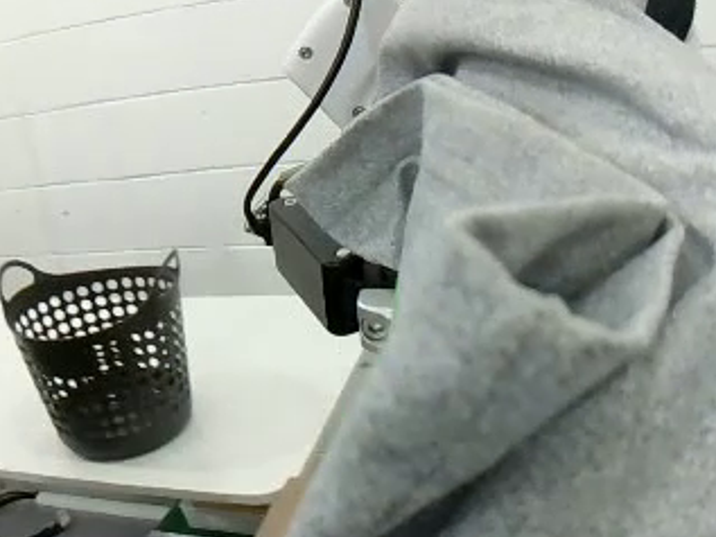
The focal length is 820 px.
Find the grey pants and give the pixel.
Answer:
[633, 418]

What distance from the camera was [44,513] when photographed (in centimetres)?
226.3

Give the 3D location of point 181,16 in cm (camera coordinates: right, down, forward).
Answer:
(-37.7, -55.5, 170.4)

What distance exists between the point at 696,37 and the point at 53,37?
4.681 ft

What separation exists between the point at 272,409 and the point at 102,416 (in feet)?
0.752

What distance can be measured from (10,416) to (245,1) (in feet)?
3.285

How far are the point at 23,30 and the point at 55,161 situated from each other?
0.333 m

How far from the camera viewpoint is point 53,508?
2277 millimetres

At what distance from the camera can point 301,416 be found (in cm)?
105.1

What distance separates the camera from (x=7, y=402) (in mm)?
1163

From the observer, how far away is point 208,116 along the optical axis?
176.5 cm

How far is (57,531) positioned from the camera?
217.2cm

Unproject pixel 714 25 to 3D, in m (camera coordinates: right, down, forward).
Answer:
(0.733, -0.490, 1.508)

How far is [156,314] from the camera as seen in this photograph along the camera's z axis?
3.148ft

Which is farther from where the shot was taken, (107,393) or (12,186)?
(12,186)

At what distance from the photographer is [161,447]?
3.316 feet

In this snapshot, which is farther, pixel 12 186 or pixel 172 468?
pixel 12 186
